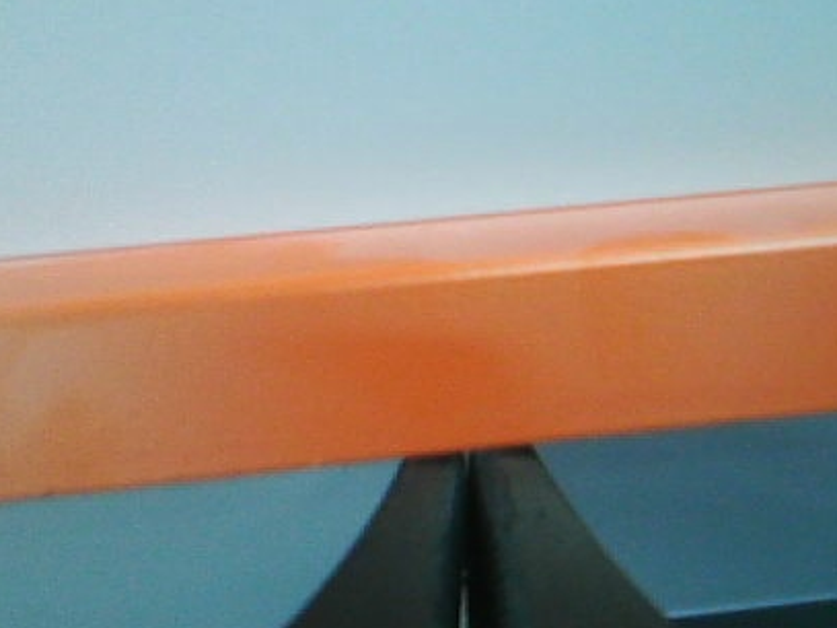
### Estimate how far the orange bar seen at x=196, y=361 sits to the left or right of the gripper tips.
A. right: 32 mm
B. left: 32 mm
B

